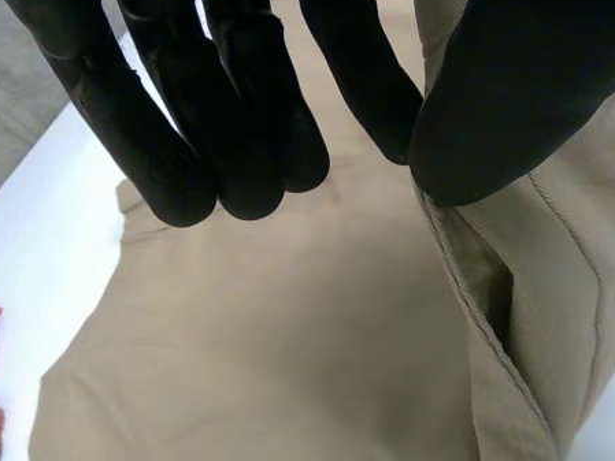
Q1. Depth of pixel [21, 163] from the viewer in millimetres? Number only.
A1. 728

Q2. Find the depth of pixel [6, 63]. I need it in millimetres. Number only.
A2. 692

Q3. Let me know the depth of pixel [11, 88]. I need it in millimetres. Number only.
A3. 702

Q4. how far is pixel [7, 116] from pixel [21, 163] in real life
I need it in millimetres. Number only.
A4. 63

Q5. Can you tell how far pixel [43, 90] is from the camera in millimetres? Number only.
A5. 731

Q6. Tell me how far into the scene pixel [7, 116] sits, measured from the camera. I need it in millimetres. Number only.
A6. 707

Q7. Find the real distance, not the image one, between pixel [43, 90] and pixel [11, 88]. I need it in millimetres. Number only.
A7. 40

